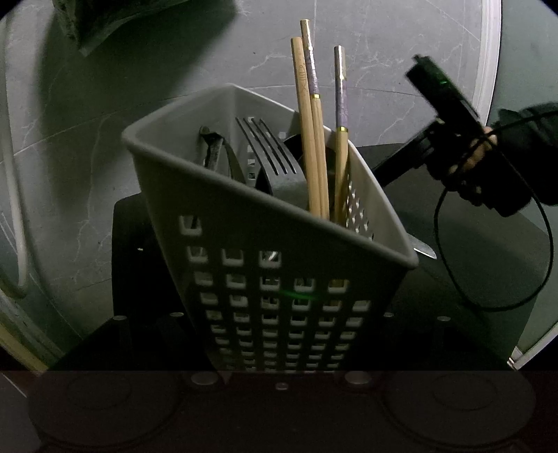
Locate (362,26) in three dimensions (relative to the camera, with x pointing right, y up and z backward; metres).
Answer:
(0.155, 0.407, -0.364)

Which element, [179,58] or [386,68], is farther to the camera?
[386,68]

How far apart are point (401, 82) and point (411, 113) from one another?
0.326ft

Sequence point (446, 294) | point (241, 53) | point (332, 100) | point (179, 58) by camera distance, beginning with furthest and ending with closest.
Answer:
point (332, 100) > point (241, 53) > point (179, 58) > point (446, 294)

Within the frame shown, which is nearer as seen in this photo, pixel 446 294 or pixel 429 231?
pixel 446 294

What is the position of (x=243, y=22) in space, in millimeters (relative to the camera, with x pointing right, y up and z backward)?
(-57, 318, -287)

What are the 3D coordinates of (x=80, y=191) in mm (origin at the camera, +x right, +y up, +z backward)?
(-312, 72, -312)

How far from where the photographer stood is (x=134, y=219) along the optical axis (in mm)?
327

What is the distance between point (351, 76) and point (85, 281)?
0.653m

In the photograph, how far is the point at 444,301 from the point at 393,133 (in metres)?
0.482

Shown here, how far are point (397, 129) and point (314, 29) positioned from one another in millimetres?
341

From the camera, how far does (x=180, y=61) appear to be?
0.286 metres

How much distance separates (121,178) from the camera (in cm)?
34.1

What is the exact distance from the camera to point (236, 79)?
0.341 m

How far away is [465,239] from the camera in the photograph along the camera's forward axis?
313 mm

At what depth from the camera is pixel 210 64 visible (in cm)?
30.8

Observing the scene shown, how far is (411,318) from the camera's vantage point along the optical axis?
217 mm

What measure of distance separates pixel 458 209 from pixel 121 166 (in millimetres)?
551

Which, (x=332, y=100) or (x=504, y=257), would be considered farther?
(x=332, y=100)

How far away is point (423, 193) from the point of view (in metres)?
0.407

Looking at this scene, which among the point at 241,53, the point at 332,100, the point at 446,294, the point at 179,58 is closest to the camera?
the point at 446,294

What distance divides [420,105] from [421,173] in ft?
0.824

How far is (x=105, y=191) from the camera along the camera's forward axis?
337mm
